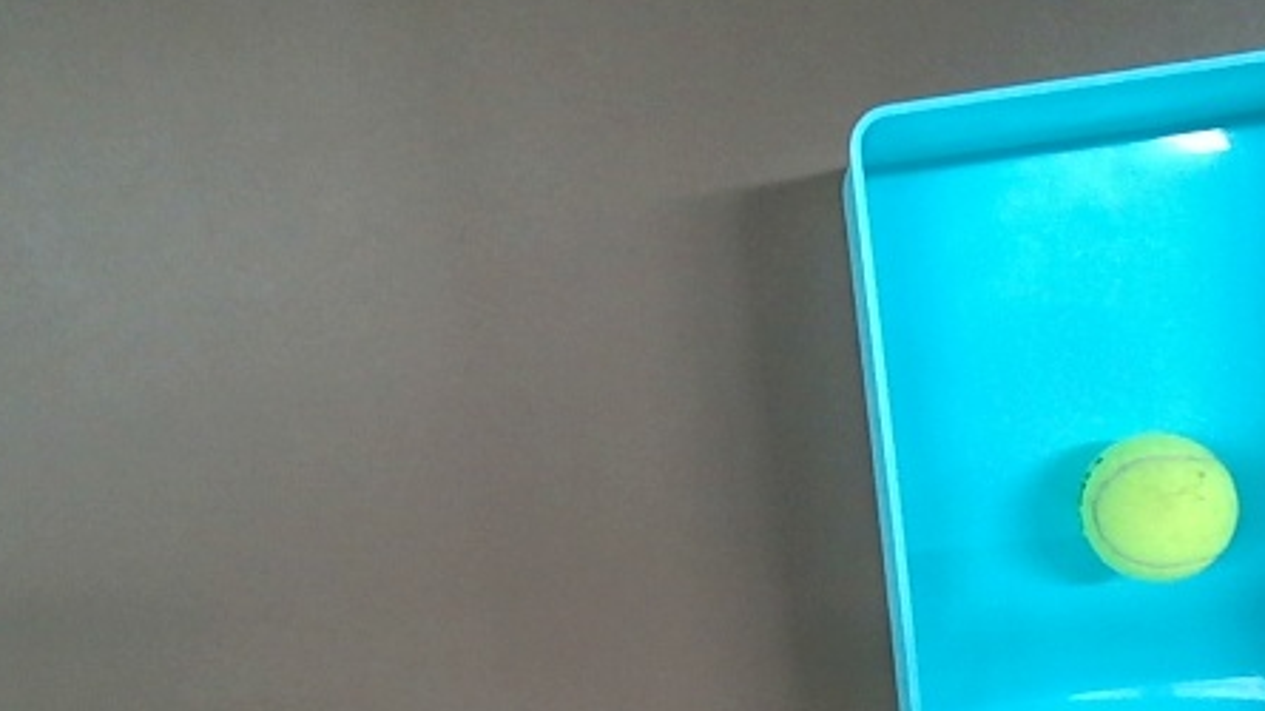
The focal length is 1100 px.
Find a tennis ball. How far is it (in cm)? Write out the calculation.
Location: (1158, 507)
Endpoints: (1161, 433), (1161, 581)
Apparent span = 581 − 433 = 148 px
True span ≈ 6.5 cm
Distance = focal length × true span ÷ apparent span = 1100 × 6.5 ÷ 148 = 48.3 cm
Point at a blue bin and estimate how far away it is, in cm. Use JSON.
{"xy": [888, 459], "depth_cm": 43.5}
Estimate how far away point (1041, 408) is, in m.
0.523
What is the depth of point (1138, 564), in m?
0.477
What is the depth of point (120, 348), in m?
0.534
